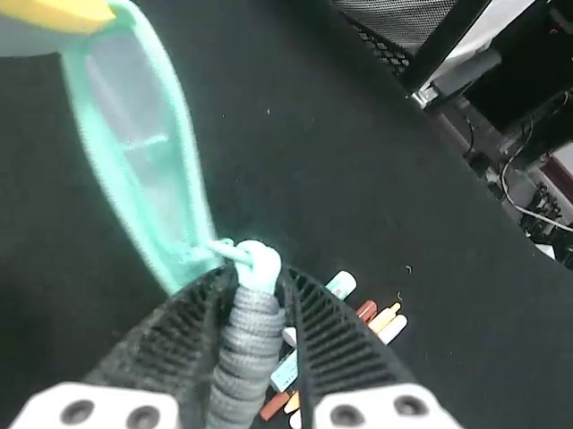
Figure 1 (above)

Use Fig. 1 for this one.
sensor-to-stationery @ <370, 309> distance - 370 millimeters.
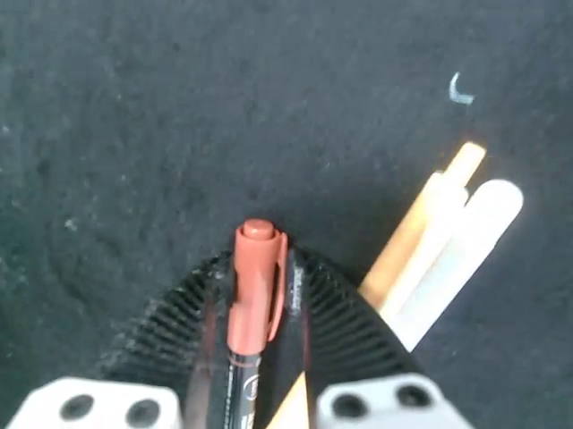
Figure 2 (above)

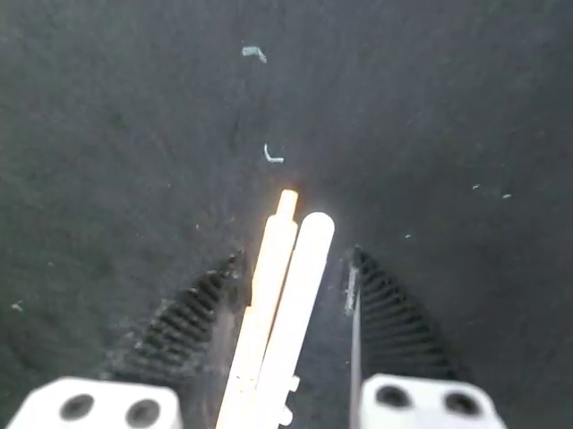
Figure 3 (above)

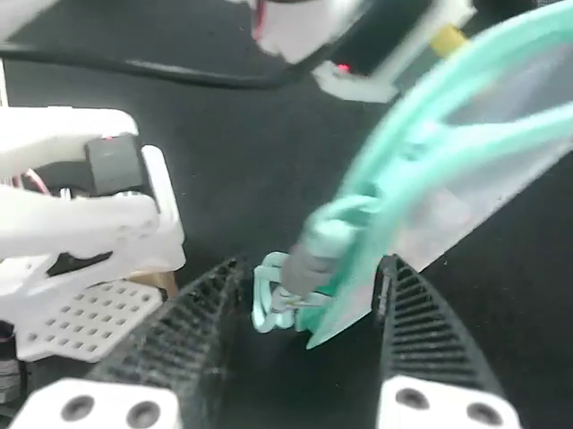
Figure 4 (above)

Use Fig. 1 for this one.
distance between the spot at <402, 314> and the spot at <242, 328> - 316 millimeters.
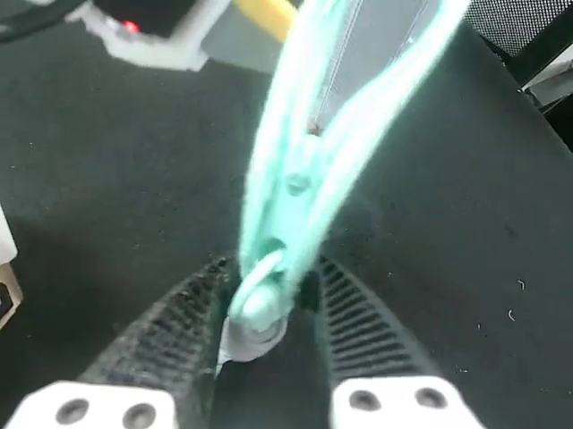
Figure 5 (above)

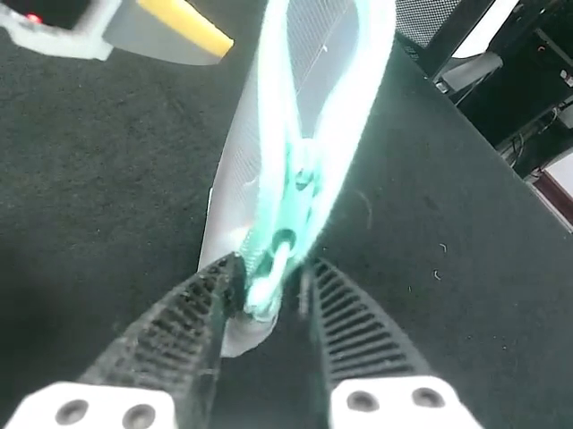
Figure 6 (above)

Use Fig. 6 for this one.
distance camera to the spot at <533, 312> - 371 millimeters.
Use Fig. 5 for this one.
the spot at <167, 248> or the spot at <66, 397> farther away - The spot at <167, 248>.
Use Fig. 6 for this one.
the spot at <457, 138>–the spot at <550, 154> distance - 1613 millimeters.
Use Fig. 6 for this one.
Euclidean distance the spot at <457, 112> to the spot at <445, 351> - 286 millimeters.
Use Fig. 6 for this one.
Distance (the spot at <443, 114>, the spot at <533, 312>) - 228 millimeters.
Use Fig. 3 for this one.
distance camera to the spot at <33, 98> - 135 millimeters.
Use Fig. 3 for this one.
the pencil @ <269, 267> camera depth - 143 millimeters.
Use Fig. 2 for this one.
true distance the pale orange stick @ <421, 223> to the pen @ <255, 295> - 50 millimeters.
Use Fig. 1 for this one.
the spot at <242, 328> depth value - 107 millimeters.
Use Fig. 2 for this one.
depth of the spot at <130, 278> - 126 millimeters.
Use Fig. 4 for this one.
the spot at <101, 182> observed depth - 137 millimeters.
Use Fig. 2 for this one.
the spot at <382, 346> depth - 91 millimeters.
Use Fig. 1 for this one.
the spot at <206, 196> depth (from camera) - 369 millimeters.
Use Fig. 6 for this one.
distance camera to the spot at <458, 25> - 625 millimeters.
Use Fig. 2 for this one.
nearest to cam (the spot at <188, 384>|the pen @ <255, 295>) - The spot at <188, 384>.
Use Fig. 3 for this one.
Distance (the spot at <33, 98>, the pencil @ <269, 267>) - 97 millimeters.
